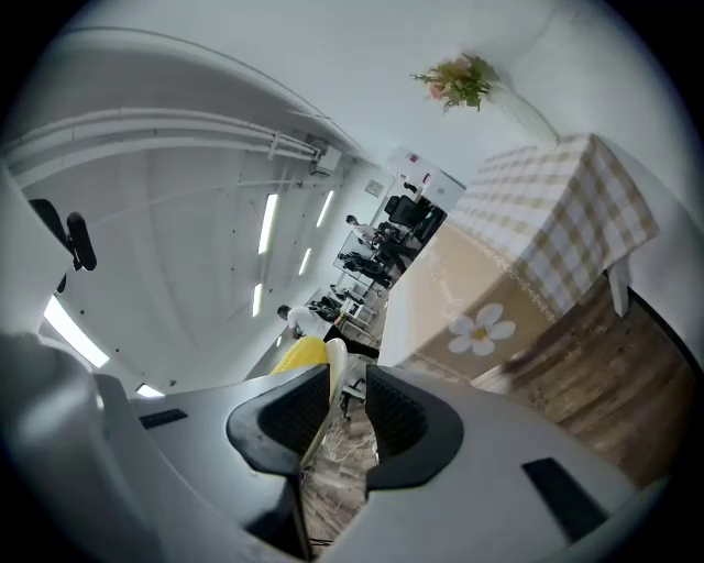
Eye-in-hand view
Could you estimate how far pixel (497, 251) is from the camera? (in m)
Looks like 0.29 metres.
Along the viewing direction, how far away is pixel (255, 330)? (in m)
The depth is 4.55 metres.
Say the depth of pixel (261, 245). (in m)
2.95 metres.
